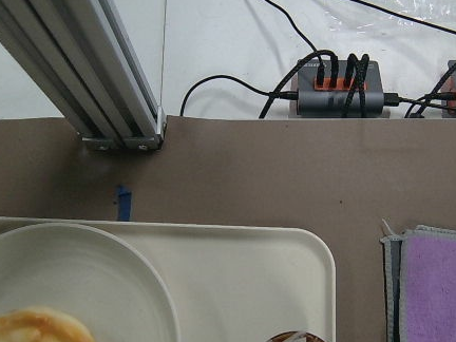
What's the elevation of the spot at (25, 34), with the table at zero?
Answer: 0.163 m
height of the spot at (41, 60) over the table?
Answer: 0.140 m
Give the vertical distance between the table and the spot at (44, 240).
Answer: 0.020 m
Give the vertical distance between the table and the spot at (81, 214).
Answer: 0.000 m
